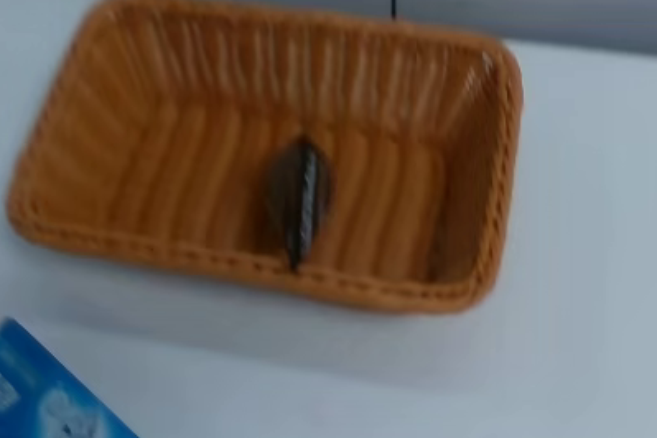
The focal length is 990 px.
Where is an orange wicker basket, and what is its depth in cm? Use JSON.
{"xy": [177, 96], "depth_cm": 72.4}
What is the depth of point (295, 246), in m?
0.561
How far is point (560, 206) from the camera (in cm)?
67.6
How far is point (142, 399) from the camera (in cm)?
61.5
